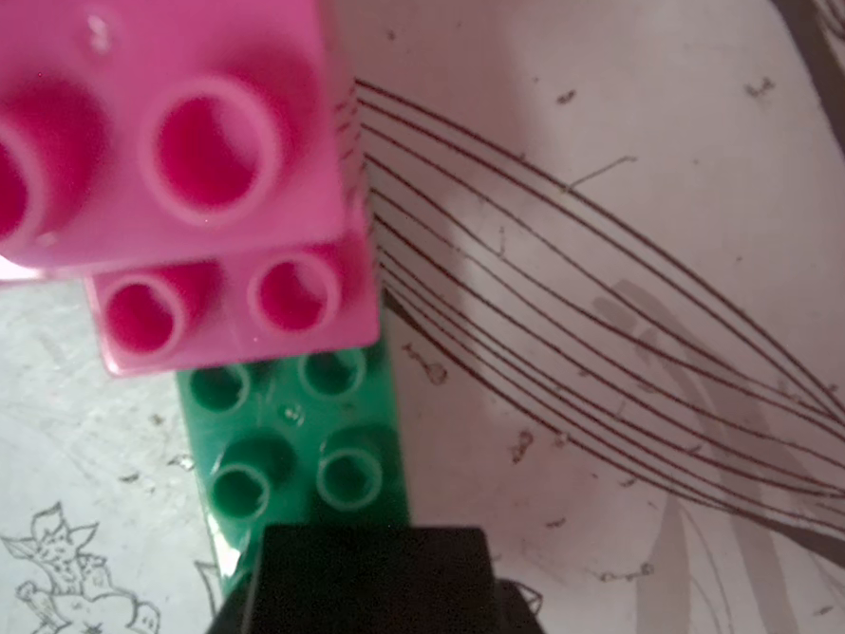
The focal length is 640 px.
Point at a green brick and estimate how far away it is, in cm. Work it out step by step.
Location: (289, 423)
Edge pixels: (197, 472), (399, 441)
Span in pixels = √((399 - 197)² + (472 - 441)²) = 204 px
Real span ≈ 3.1 cm
Depth = focal length × real span / span in pixels = 640 × 3.1 / 204 = 9.7 cm
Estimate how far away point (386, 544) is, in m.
0.09
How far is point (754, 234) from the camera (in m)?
0.11
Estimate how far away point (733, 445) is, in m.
0.12
